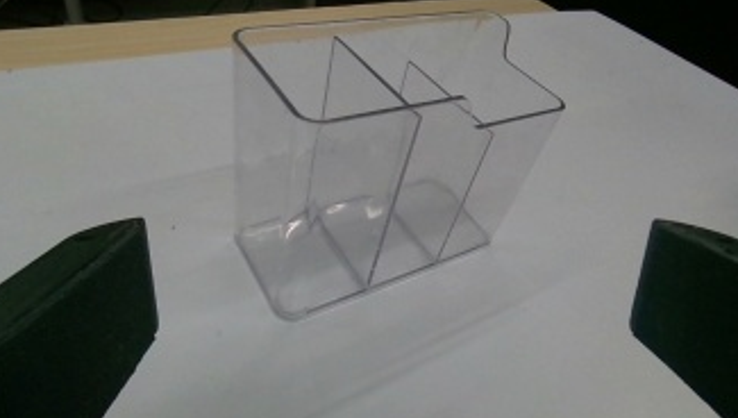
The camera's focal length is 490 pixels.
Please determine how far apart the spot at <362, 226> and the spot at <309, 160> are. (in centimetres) Around 4.6 cm.
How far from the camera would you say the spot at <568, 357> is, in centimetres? Around 22.2 cm.
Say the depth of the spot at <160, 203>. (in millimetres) Around 244 mm.
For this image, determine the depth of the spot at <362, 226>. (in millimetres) Around 189 mm.
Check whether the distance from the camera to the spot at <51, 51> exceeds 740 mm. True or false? False.
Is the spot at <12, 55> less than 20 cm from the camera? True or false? False.
